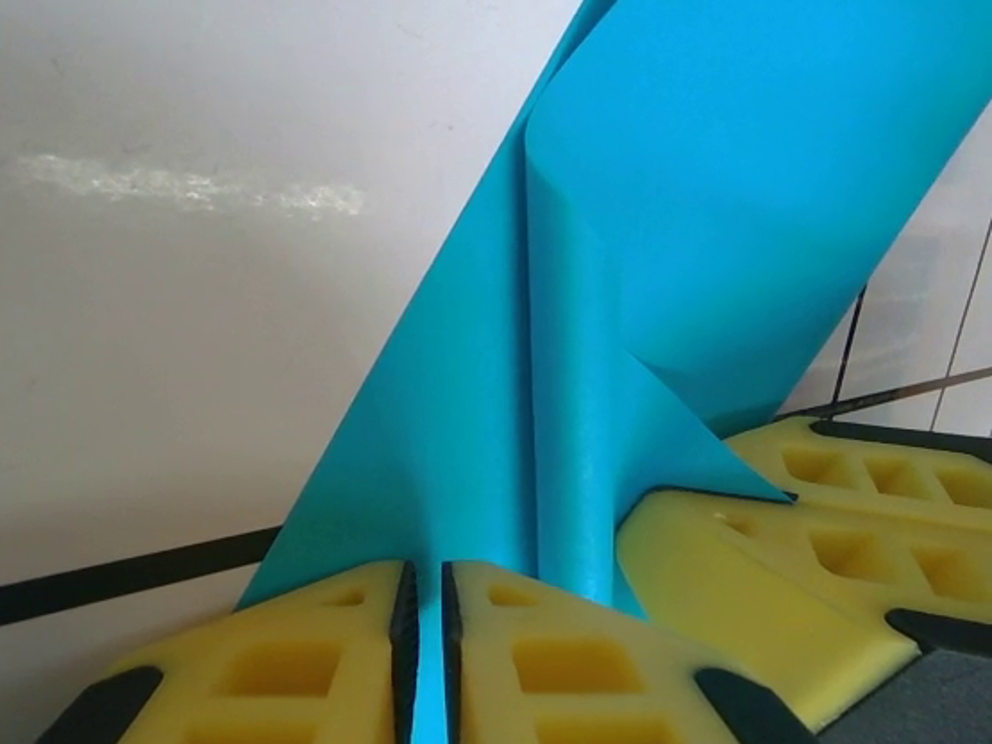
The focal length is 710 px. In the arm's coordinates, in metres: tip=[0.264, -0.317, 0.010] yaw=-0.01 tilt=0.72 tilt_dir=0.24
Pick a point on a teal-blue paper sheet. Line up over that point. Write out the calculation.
Teal-blue paper sheet: at (735, 127)
Going straight down, the gripper lands at: (415, 582)
Error right in the picture ~ 0.061 m
Error up in the picture ~ 0.059 m
Picture right, in the arm's axes = (cos(yaw), sin(yaw)) = (cos(-0.01), sin(-0.01)) = (1.000, -0.010)
Picture up, in the arm's axes = (-sin(yaw), cos(yaw)) = (0.010, 1.000)
Move = error right * picture right + error up * picture up = 0.061 * (1.000, -0.010) + 0.059 * (0.010, 1.000) = (0.062, 0.058) m
New position = tip + move = (0.264, -0.317) + (0.062, 0.058) = (0.326, -0.259) m
Length of the move = sqrt(0.062**2 + 0.058**2) = 0.085 m
Already lined up (within 0.02 m)? 0.085 >= 0.02, so no
